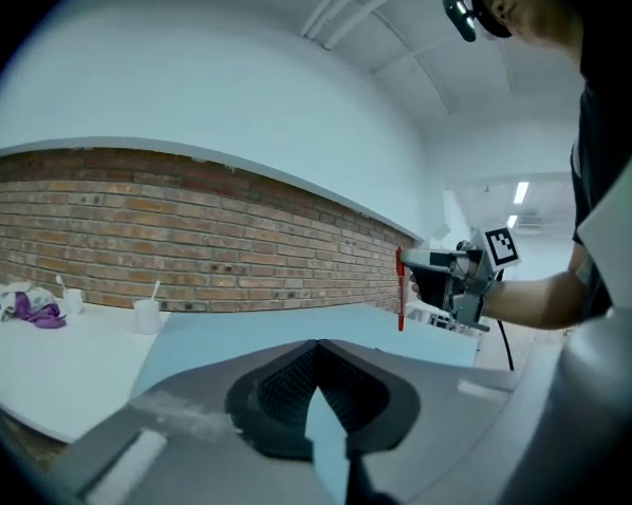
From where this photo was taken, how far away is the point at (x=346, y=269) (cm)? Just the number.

103.7

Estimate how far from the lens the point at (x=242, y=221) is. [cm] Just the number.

66.3

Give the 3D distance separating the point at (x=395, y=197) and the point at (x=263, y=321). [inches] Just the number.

48.5

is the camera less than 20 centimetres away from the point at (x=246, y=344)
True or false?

False.

